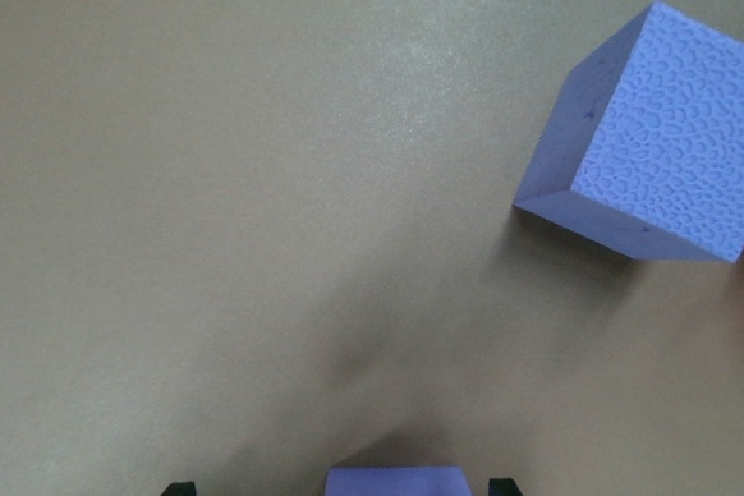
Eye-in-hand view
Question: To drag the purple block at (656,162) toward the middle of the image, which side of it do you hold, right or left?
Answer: left

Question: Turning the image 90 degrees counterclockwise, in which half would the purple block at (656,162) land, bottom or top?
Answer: top

